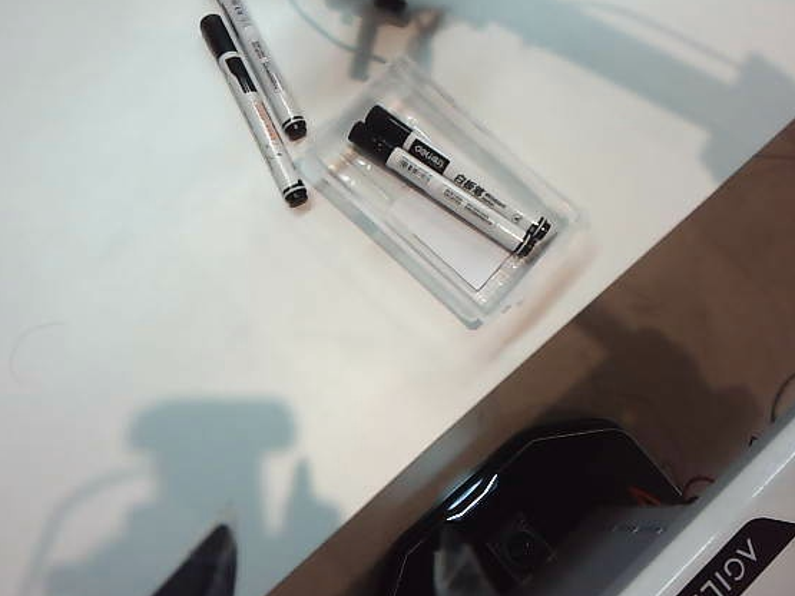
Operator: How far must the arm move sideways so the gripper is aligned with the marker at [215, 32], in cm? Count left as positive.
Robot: 11.8
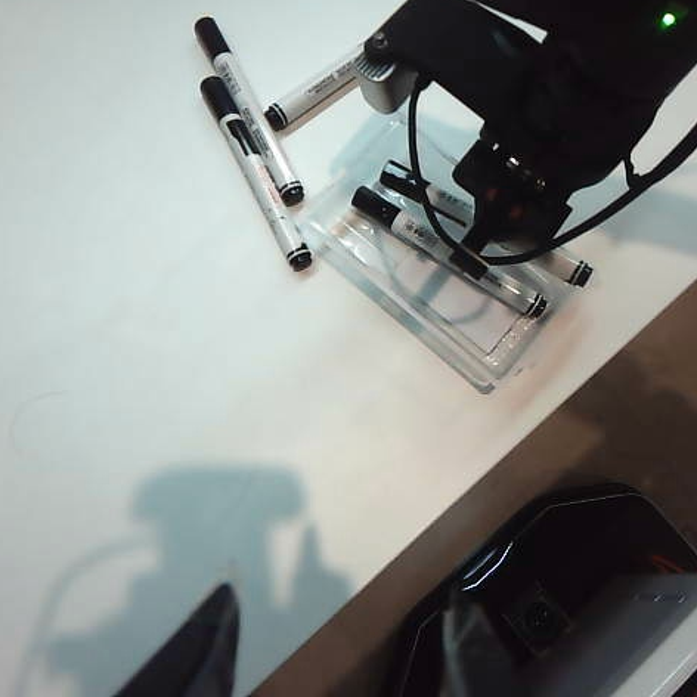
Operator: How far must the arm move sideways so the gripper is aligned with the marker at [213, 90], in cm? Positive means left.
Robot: 12.3
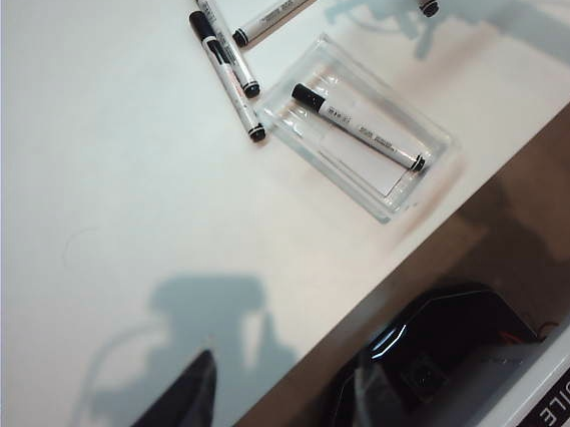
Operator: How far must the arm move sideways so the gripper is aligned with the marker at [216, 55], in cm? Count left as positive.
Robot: 10.4
